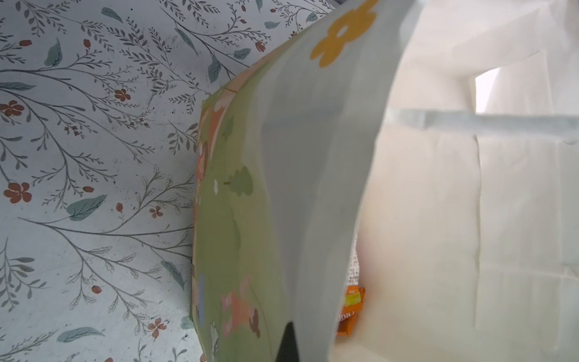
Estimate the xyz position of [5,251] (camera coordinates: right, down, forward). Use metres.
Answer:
(-0.234, 0.054, 0.241)

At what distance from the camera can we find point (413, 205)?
0.841ft

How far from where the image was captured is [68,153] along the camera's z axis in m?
0.278

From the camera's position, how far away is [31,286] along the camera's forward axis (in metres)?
0.242

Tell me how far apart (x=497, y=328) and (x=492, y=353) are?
18 mm

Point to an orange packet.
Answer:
[350,311]

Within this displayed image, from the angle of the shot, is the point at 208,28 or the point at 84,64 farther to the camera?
the point at 208,28

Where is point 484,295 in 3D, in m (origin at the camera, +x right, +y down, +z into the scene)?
(0.158, 0.087, 0.222)

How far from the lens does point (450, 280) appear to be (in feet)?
0.789

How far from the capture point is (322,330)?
0.074m

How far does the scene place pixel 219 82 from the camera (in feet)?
1.223

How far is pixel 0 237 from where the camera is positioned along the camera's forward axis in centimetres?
24.2

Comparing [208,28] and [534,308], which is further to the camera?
[208,28]

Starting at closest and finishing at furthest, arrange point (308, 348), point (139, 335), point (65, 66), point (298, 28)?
1. point (308, 348)
2. point (139, 335)
3. point (65, 66)
4. point (298, 28)

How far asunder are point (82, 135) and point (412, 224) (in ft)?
1.097

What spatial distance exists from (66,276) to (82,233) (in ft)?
0.115

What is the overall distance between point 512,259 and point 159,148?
346 mm

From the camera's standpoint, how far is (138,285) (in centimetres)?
27.5
